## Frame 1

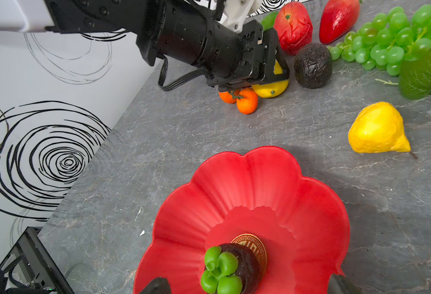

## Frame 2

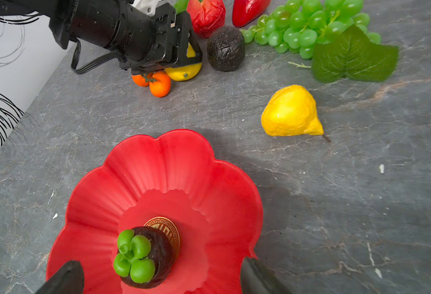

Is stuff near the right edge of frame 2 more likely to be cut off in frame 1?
yes
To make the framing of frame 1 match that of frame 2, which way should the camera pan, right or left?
right
